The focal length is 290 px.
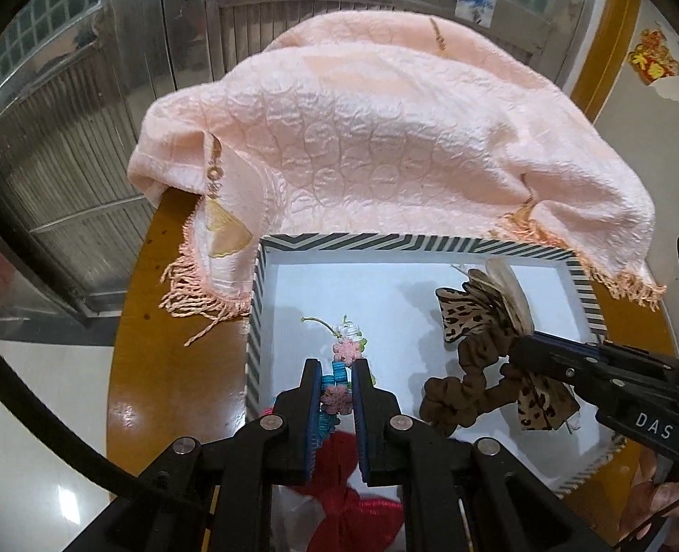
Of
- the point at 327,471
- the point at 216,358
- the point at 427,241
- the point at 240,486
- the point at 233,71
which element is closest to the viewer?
the point at 240,486

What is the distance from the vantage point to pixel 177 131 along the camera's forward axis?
6.65 inches

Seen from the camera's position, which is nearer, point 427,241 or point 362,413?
point 362,413

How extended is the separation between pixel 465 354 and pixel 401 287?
9.0 centimetres

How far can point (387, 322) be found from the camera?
0.215 m

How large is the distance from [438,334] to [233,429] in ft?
0.560

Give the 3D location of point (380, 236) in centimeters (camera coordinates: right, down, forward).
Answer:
(3.1, -3.0, 21.5)

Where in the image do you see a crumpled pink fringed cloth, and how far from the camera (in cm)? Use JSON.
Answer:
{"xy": [384, 136], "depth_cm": 21.5}

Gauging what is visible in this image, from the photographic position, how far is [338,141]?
0.217 meters

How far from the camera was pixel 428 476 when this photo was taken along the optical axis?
0.168 feet

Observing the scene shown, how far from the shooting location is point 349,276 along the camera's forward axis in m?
0.232

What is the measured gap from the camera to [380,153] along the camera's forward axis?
231mm

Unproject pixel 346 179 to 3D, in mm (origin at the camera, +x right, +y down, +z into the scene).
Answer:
(7, -91, 257)

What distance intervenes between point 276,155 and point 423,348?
20.6 cm

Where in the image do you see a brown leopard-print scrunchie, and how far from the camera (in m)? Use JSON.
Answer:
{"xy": [471, 354], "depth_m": 0.149}

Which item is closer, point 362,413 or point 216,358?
point 362,413

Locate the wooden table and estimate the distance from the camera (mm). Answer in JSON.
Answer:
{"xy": [175, 354], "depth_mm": 190}

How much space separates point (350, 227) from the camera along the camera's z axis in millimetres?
268

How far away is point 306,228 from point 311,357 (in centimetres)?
12.1

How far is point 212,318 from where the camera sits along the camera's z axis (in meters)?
0.208
